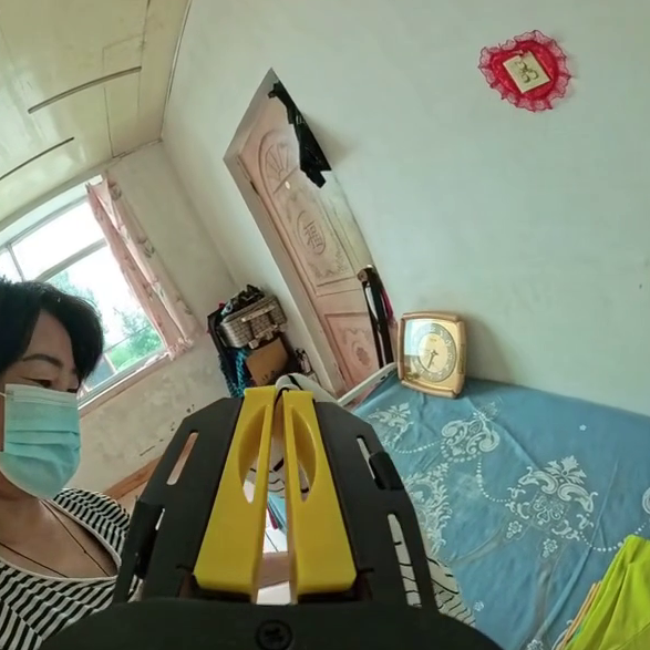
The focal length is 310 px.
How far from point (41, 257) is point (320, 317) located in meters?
3.61

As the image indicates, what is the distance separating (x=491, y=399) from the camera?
1.26m

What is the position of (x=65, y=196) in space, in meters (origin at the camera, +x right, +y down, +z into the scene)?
(-3.115, -1.851, 2.959)

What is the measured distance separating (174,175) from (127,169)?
1.955 ft

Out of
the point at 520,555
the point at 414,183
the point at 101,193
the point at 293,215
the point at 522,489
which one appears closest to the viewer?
the point at 520,555

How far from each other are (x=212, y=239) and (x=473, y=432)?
351.6 cm

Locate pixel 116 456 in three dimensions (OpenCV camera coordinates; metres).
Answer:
(-2.485, 1.485, 2.917)

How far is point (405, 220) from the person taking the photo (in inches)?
56.77

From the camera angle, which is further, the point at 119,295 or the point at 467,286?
the point at 119,295

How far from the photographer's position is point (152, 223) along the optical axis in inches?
130.63

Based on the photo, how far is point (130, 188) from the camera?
3.21 meters

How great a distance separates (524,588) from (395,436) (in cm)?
83.5

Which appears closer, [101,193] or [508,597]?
[508,597]

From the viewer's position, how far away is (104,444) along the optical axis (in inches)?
113.04

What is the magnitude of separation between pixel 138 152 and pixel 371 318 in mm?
3613

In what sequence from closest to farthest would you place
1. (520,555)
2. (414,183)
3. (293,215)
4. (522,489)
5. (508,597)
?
1. (508,597)
2. (520,555)
3. (522,489)
4. (414,183)
5. (293,215)

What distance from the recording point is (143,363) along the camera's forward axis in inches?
128.81

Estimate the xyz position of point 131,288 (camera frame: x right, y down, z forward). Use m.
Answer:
(-2.173, -0.514, 3.139)

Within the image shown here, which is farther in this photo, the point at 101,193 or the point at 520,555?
the point at 101,193

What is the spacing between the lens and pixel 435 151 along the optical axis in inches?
44.90

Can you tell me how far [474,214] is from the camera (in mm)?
1148

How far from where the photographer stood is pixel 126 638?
2.6 centimetres

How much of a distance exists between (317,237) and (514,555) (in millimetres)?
2093
